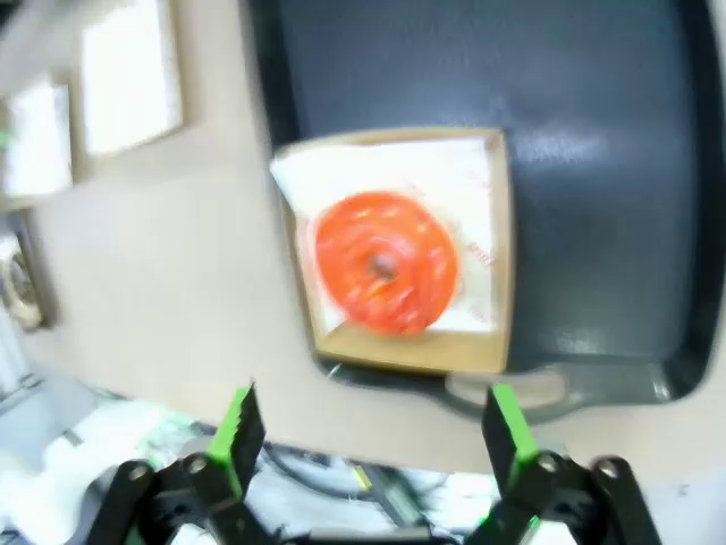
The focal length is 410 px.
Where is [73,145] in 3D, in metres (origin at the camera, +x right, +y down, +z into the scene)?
(-0.338, -0.158, 0.376)

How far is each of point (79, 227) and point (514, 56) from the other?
0.492 metres

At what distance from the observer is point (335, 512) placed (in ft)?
2.154

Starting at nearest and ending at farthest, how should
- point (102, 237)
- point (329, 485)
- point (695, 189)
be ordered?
1. point (695, 189)
2. point (102, 237)
3. point (329, 485)

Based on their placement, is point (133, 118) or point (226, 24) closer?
point (226, 24)

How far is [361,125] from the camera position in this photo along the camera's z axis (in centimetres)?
25.1

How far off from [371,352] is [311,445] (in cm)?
17.5

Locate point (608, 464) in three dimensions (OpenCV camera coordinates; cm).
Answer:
(6.1, 4.5, 8.2)

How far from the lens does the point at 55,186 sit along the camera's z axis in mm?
416

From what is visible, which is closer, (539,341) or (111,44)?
(539,341)

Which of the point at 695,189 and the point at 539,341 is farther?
the point at 539,341

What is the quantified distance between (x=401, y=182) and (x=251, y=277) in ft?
0.556

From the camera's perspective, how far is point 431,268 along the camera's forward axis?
0.237m

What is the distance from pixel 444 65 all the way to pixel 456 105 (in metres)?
0.026

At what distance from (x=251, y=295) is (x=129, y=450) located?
63.5 cm

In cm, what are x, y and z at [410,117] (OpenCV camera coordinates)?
(2.9, -10.1, 23.9)

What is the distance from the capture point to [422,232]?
23.1 cm

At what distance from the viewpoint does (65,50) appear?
331mm

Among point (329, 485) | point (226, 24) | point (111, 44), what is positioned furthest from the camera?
point (329, 485)

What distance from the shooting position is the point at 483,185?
0.211 metres

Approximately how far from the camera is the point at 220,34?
0.266 metres

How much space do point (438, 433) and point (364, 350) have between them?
0.370ft

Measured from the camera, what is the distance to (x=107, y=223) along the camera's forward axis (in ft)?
1.291
